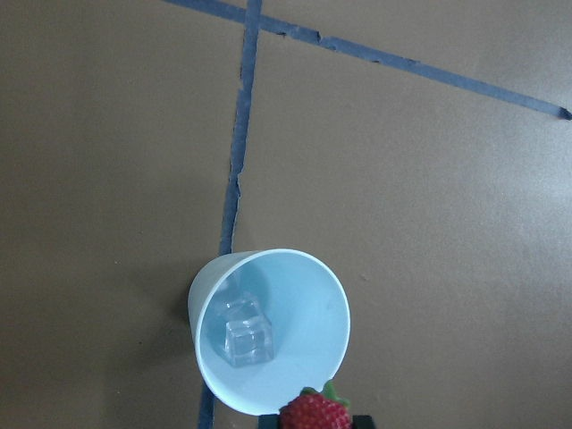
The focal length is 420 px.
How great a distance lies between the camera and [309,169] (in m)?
0.29

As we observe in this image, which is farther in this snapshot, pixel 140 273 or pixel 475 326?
pixel 475 326

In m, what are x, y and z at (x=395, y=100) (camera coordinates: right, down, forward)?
(0.083, -0.089, 0.317)

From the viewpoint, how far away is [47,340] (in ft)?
0.76

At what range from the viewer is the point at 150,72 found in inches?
9.82

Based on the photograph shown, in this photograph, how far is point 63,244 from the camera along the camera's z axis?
9.17 inches

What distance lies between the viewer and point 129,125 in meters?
0.24

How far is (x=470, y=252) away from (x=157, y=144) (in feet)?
0.86

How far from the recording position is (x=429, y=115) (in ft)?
1.08

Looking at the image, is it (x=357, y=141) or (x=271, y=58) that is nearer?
(x=271, y=58)

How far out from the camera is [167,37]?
253mm

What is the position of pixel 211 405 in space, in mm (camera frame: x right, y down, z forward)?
(-48, 120, 265)

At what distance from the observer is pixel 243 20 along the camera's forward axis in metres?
0.27

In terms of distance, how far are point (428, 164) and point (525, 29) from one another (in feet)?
0.54

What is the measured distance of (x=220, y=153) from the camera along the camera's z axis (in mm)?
266

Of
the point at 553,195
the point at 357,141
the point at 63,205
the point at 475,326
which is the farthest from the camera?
the point at 553,195

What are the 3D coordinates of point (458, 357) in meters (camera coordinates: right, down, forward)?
(0.142, 0.116, 0.343)

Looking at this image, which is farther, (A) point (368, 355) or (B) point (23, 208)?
(A) point (368, 355)

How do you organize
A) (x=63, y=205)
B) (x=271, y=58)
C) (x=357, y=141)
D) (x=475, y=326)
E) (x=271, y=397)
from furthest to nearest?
(x=475, y=326), (x=357, y=141), (x=271, y=58), (x=63, y=205), (x=271, y=397)

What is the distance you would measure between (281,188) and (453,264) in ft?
0.53

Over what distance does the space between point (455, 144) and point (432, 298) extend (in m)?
0.13

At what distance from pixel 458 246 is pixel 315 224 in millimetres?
132

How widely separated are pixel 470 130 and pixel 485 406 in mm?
236
